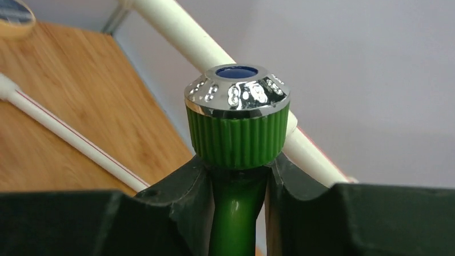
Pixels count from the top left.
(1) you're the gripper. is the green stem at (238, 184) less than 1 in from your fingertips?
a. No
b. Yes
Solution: a
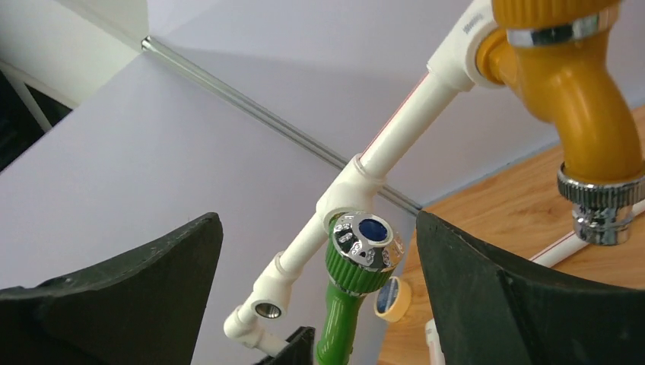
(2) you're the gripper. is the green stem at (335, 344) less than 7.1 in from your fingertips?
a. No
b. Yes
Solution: b
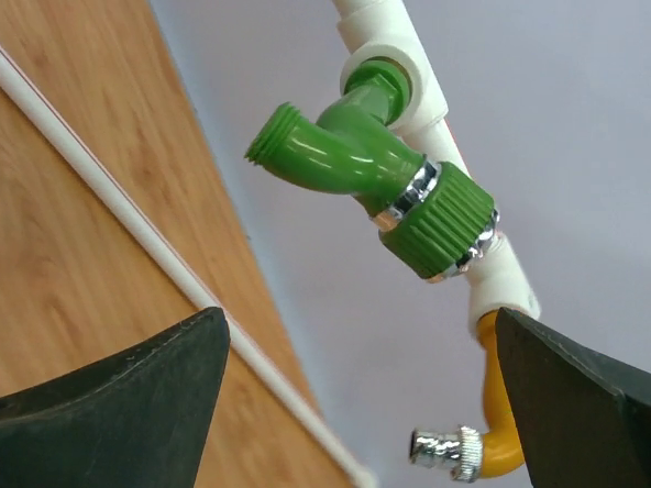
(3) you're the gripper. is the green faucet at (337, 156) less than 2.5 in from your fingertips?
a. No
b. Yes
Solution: b
